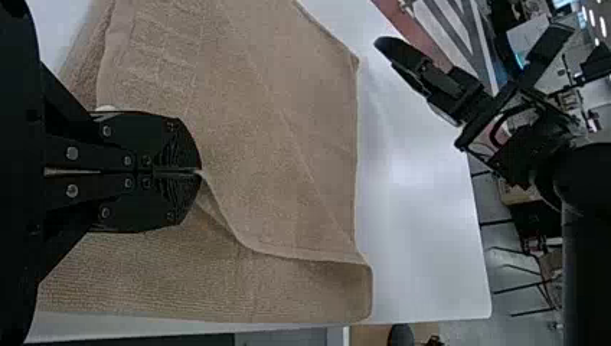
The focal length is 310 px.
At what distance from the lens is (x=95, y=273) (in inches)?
8.08

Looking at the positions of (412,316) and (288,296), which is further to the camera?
(412,316)

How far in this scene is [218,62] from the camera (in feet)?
1.033

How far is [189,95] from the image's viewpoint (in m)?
0.283

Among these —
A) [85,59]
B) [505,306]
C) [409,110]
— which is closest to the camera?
[85,59]

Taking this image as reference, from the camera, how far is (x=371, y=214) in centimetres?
45.7

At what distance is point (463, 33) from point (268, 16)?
5.817m

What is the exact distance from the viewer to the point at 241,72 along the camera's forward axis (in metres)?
0.331

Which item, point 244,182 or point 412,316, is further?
point 412,316

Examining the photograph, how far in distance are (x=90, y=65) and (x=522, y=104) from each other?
45.3cm

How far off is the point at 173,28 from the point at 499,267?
3959 millimetres

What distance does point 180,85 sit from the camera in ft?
0.916

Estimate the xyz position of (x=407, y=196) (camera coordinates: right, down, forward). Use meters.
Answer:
(0.179, 0.044, 0.550)

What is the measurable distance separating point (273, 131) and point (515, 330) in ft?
13.017

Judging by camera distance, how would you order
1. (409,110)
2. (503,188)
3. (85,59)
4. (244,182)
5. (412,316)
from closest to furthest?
(85,59) → (244,182) → (412,316) → (409,110) → (503,188)

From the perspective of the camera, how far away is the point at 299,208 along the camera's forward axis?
1.109 ft

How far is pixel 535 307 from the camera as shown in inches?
155.73

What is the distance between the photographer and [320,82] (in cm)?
43.7

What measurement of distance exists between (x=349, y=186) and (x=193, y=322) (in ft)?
0.847

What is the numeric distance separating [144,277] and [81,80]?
0.497 feet

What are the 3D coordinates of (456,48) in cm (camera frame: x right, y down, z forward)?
(219.4, -180.2, 452.2)

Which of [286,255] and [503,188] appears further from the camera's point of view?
[503,188]

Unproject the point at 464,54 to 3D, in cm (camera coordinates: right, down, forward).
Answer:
(246.1, -182.3, 479.6)
